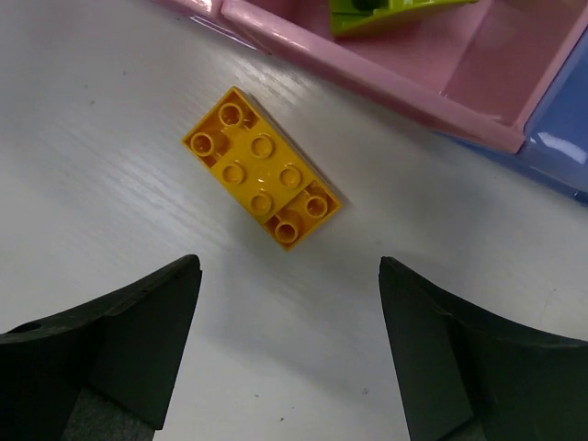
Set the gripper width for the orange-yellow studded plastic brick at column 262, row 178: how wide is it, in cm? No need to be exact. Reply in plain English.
Measured across, the orange-yellow studded plastic brick at column 262, row 178 comes to 3 centimetres.
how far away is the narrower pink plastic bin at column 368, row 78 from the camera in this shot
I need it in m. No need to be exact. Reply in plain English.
Relative to the camera, the narrower pink plastic bin at column 368, row 78 sits at a depth of 0.08 metres.
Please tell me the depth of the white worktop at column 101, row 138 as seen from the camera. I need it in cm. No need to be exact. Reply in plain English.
The depth of the white worktop at column 101, row 138 is 16 centimetres.
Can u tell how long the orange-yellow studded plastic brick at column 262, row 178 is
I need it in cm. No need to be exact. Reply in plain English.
In real life, the orange-yellow studded plastic brick at column 262, row 178 is about 6 centimetres long.
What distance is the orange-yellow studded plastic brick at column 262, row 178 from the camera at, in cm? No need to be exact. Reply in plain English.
Seen from the camera, the orange-yellow studded plastic brick at column 262, row 178 lies at a depth of 15 centimetres.
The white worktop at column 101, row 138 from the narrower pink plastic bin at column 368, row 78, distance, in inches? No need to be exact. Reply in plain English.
The distance separating the white worktop at column 101, row 138 and the narrower pink plastic bin at column 368, row 78 is roughly 5 inches.
